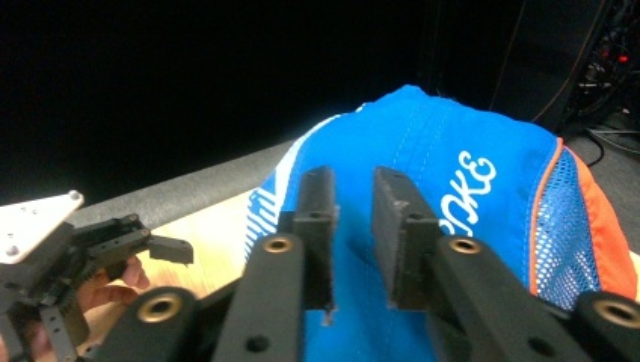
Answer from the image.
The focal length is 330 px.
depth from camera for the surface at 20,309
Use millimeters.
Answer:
229 mm
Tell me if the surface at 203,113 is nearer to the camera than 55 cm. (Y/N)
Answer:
N
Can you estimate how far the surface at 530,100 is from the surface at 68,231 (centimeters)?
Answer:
149.2 cm
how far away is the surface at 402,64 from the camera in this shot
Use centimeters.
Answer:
136.6 cm
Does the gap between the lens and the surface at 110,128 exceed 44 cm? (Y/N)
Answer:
Y
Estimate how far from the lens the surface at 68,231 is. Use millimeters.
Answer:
259 mm
